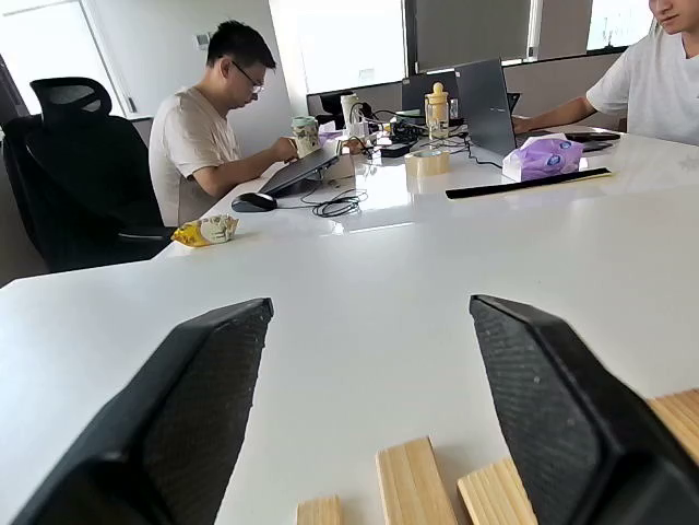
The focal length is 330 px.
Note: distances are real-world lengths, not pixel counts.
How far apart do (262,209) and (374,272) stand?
0.35 meters

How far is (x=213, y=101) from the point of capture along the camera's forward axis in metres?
1.04

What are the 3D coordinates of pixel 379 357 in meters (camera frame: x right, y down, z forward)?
(0.016, 0.061, 0.278)

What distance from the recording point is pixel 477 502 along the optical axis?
160 mm

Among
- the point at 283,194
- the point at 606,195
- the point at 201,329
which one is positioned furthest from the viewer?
the point at 283,194

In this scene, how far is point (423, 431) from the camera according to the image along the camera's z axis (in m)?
0.22

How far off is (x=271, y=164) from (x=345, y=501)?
92.6 cm

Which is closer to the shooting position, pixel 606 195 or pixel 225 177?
pixel 606 195

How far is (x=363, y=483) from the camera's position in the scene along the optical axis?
19.2cm

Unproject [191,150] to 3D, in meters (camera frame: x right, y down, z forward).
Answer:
(-0.475, -0.376, 0.934)

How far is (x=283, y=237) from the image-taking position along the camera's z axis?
0.53 m

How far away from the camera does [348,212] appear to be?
587mm

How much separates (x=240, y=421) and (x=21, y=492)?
244 mm

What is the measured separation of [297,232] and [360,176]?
32.0cm

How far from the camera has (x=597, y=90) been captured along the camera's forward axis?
1033mm

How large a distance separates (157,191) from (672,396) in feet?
3.89

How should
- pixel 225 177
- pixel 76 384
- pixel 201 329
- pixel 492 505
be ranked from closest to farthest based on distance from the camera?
pixel 201 329 → pixel 492 505 → pixel 76 384 → pixel 225 177

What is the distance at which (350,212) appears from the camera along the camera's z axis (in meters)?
0.59

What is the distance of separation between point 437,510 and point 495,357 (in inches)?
4.54

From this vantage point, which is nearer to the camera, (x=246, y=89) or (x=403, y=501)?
(x=403, y=501)

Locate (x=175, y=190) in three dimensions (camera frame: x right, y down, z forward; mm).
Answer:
(-554, -279, 993)

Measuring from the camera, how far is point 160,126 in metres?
0.95
